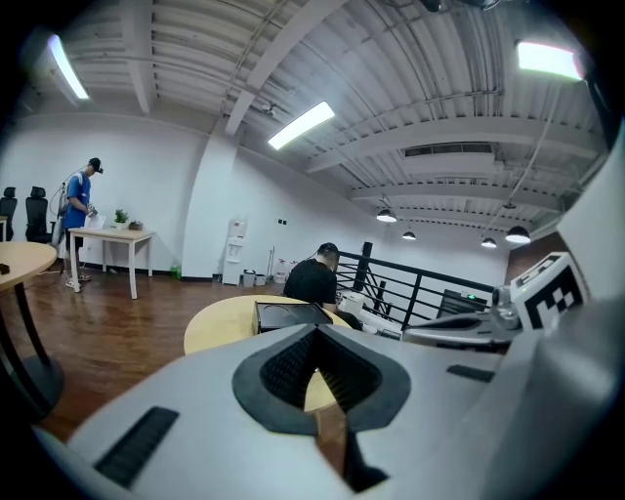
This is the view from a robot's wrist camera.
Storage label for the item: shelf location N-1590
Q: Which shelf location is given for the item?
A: The item should go to shelf location N-1590.
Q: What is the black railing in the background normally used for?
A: It is normally used to keep people from falling over an edge.
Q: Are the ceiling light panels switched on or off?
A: On
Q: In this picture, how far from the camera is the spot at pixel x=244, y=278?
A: 8.2 ft.
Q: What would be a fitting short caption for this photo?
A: Two people working in a white-walled workspace
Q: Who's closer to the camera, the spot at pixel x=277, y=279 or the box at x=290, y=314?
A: The box at x=290, y=314.
